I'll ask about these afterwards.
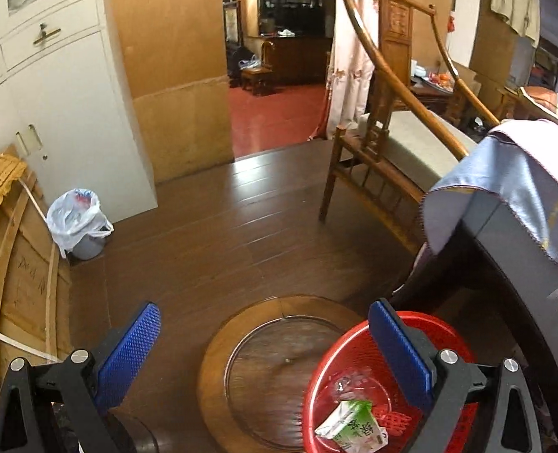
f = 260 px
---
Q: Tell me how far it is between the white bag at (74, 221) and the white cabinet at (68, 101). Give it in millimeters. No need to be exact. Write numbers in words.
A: four hundred seventy-three millimetres
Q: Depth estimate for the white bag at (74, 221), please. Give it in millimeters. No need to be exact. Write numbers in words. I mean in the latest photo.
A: seven hundred eighty millimetres
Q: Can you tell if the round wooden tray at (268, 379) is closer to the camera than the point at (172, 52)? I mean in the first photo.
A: yes
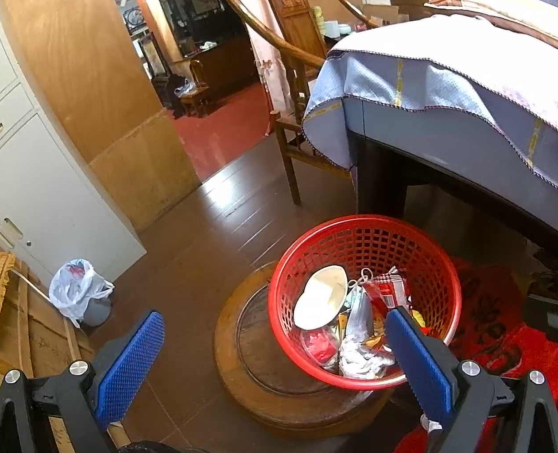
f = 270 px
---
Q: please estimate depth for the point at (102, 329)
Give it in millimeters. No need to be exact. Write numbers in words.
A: nine hundred fifty-two millimetres
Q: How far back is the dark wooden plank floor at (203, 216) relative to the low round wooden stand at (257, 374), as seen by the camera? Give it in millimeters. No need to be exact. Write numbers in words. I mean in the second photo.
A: nine hundred fifty-six millimetres
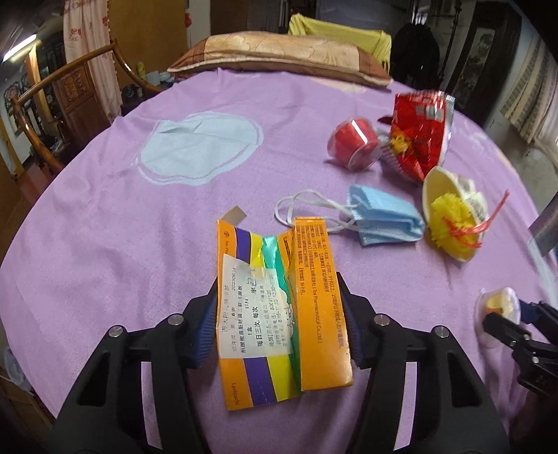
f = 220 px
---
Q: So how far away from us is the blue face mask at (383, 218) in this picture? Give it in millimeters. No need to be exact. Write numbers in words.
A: one hundred forty-one millimetres
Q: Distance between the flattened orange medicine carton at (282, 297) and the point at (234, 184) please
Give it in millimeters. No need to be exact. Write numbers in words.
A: one hundred thirteen millimetres
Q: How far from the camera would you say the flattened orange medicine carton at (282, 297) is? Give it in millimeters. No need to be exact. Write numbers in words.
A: one hundred fourteen millimetres
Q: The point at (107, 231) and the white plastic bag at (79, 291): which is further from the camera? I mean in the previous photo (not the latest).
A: the point at (107, 231)
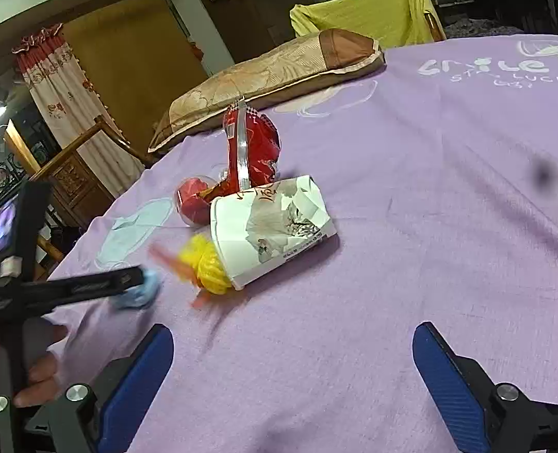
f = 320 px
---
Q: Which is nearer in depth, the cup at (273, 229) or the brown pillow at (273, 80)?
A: the cup
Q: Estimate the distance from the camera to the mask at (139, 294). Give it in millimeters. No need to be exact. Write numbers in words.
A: two hundred seventy-nine millimetres
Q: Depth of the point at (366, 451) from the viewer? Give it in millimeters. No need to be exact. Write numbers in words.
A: one hundred thirteen millimetres
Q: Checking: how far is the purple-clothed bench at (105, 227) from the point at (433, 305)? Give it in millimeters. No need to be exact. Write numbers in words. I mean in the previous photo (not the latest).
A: two hundred eighty millimetres
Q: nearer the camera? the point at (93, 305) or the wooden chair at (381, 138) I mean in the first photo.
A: the wooden chair at (381, 138)
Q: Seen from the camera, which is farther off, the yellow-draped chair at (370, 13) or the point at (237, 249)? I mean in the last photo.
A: the yellow-draped chair at (370, 13)
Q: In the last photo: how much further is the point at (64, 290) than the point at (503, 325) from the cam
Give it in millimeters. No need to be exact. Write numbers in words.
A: seventy-one millimetres
